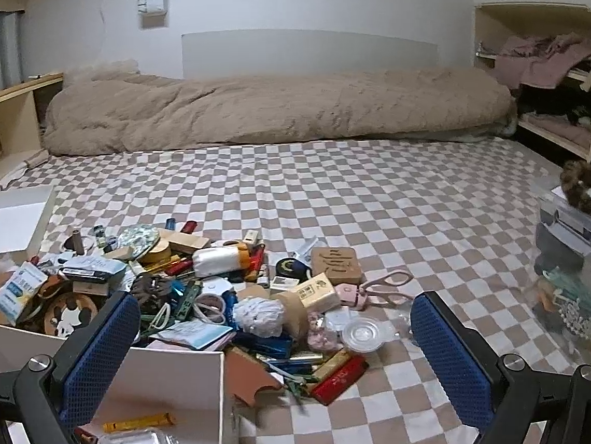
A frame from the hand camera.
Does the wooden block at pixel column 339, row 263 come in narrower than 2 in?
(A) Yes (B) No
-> (B)
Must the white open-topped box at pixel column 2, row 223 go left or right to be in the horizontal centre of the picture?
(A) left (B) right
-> (B)
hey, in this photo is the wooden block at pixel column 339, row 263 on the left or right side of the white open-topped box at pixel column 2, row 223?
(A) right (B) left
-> (A)
